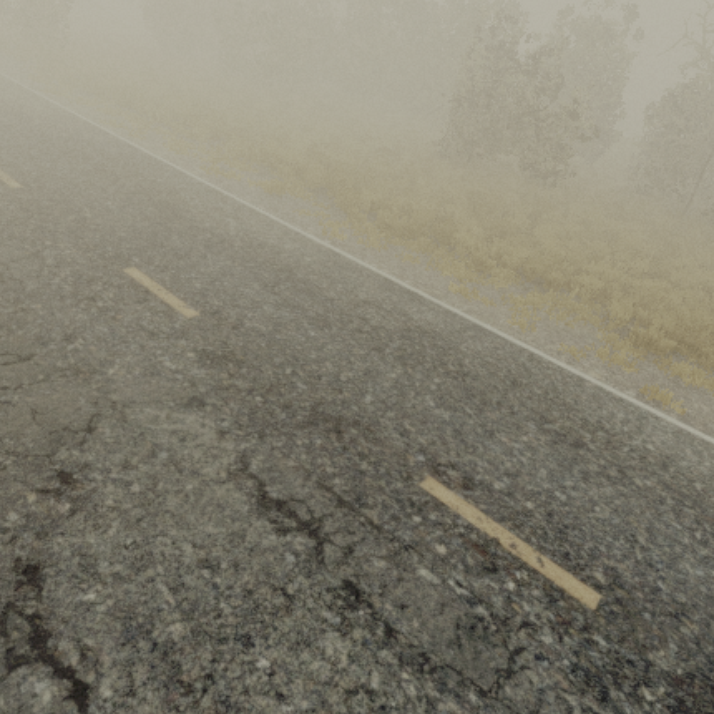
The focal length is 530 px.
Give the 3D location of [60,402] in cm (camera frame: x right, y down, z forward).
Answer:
(-265, 40, 489)

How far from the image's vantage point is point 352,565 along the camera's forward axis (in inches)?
155

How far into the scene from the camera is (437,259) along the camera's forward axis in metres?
10.3

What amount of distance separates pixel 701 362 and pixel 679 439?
10.1 ft

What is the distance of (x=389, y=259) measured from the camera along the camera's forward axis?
33.1ft

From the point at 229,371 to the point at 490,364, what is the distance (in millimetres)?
3329

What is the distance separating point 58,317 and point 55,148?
23.7 feet

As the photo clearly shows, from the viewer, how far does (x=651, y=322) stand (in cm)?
963

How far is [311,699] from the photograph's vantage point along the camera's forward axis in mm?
3147

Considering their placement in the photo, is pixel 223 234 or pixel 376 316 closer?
pixel 376 316

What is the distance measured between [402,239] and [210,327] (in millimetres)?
5809

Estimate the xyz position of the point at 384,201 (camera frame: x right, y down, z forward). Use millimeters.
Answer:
(647, -3594, 12192)

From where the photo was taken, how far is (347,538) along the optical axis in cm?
412

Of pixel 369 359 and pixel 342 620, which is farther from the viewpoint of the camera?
pixel 369 359

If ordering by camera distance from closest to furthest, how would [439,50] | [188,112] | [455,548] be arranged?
1. [455,548]
2. [188,112]
3. [439,50]

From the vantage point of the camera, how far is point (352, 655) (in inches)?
133

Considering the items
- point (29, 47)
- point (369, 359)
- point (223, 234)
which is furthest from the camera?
point (29, 47)

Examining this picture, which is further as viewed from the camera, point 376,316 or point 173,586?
point 376,316

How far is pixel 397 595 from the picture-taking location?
3777 millimetres

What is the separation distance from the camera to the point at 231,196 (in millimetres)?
11041

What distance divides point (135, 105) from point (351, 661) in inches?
727

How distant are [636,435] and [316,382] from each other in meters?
3.78
